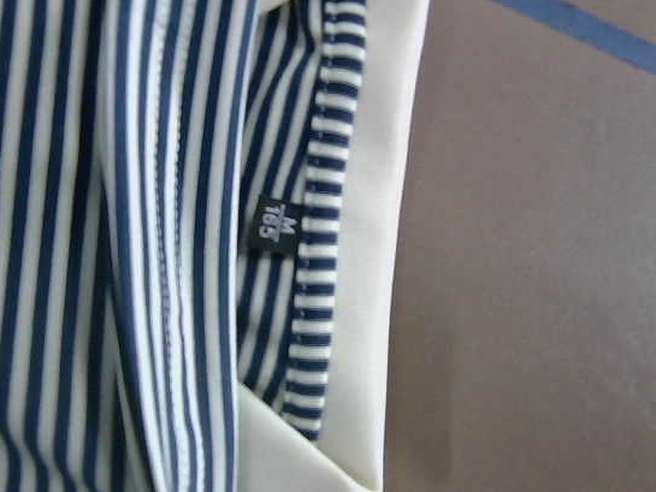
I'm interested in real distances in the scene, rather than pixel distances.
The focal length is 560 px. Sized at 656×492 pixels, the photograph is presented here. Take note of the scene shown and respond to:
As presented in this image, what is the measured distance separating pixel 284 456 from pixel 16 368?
66mm

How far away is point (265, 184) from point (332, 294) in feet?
0.111

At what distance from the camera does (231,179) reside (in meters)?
0.136

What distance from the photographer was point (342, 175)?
14.9cm

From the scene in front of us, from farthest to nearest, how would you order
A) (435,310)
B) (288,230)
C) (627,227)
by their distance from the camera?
1. (627,227)
2. (435,310)
3. (288,230)

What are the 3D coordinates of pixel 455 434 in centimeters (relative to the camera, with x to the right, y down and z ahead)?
(3.9, 5.8, 17.2)

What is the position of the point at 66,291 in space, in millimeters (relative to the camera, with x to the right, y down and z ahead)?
(-58, 10, 122)

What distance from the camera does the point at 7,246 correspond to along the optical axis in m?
0.120

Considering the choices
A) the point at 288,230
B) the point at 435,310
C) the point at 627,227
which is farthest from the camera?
the point at 627,227

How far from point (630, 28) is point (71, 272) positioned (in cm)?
19.3

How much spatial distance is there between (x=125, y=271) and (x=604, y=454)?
0.167m

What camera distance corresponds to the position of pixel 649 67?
0.195 meters

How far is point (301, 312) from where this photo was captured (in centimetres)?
14.4

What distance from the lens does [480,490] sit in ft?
0.575

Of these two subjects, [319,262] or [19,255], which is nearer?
[19,255]

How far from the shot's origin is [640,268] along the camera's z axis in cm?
19.5

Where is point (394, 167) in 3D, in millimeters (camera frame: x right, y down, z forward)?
(18, -22, 155)

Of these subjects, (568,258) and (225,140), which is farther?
(568,258)

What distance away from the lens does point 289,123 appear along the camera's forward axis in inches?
5.73

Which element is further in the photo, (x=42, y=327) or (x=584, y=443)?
(x=584, y=443)

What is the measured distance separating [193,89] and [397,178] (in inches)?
2.35

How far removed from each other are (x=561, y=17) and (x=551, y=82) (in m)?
0.022

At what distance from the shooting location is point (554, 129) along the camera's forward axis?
183 mm
